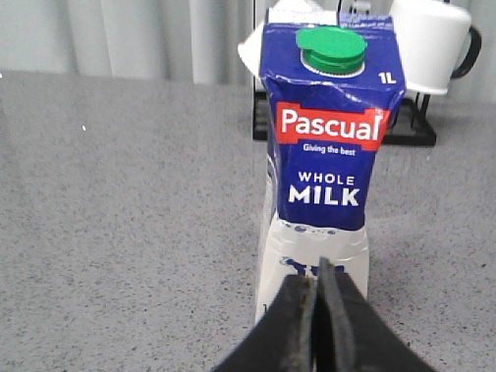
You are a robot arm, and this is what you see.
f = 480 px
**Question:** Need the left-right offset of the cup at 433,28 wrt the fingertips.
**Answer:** right: 0.122 metres

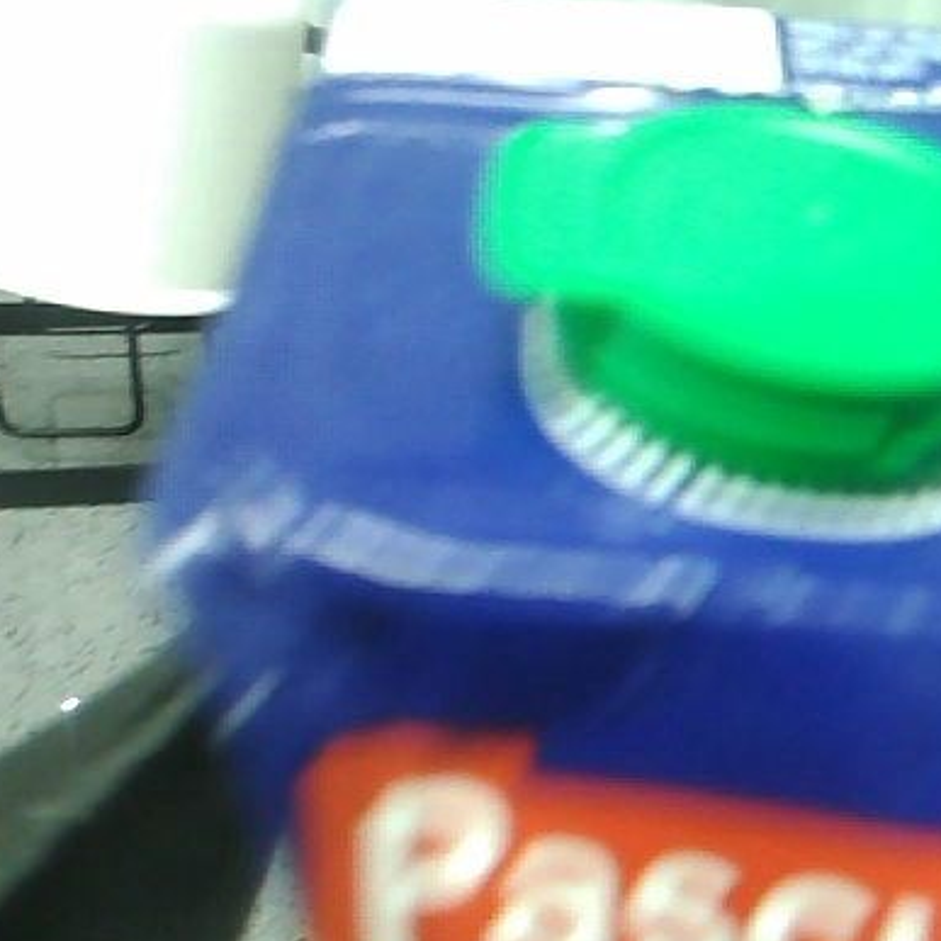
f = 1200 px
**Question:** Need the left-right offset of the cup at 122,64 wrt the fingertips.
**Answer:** left: 0.120 metres

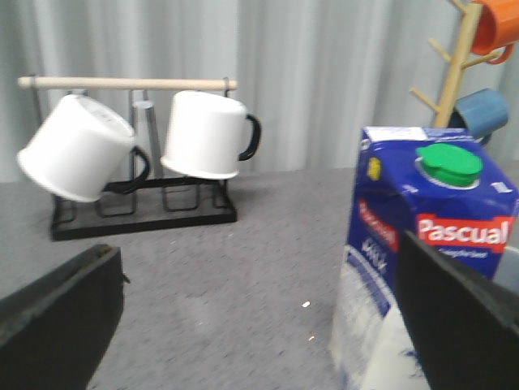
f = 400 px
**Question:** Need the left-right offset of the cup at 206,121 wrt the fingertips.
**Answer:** left: 0.053 metres

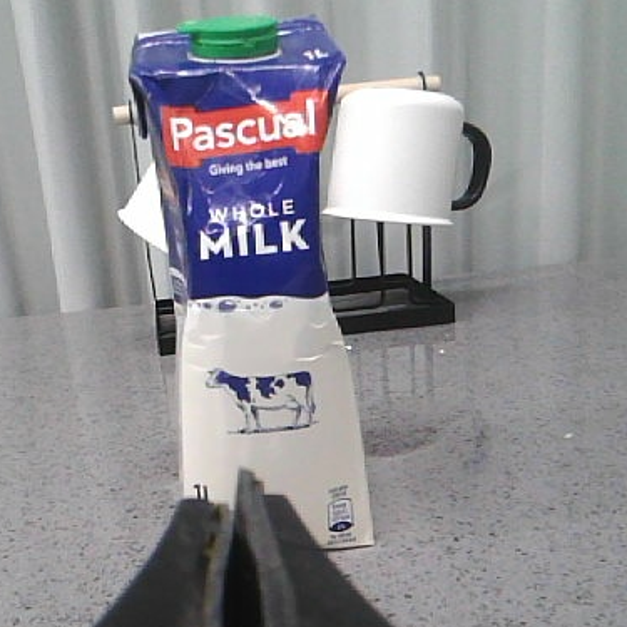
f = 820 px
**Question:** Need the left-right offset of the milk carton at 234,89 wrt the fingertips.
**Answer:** right: 0.004 metres

